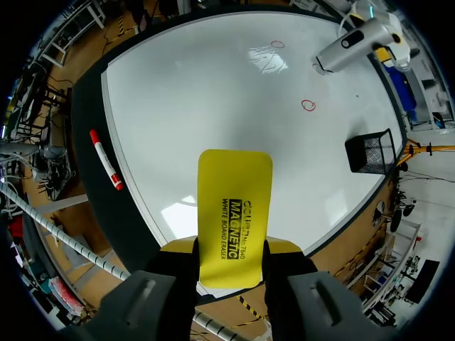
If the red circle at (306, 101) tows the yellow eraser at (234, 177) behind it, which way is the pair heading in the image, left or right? right
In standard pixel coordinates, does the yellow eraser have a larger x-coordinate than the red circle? no
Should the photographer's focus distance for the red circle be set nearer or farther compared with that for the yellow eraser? farther
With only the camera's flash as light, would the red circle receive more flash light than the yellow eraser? no
